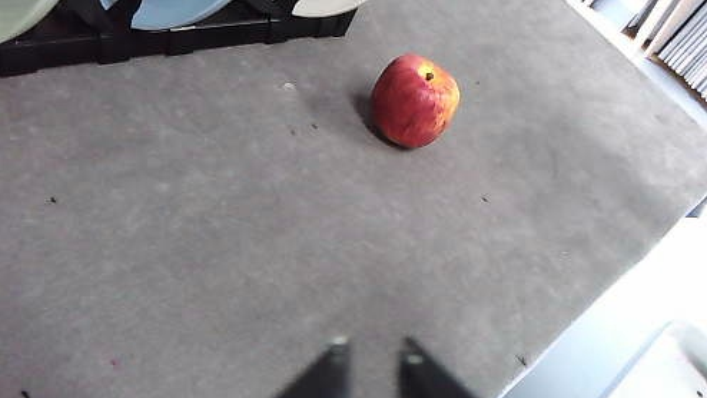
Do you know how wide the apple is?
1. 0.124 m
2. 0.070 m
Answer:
2.
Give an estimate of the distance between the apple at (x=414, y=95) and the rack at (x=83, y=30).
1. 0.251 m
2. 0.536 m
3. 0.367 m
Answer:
1.
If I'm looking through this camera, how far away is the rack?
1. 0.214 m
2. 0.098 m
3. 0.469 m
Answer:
3.
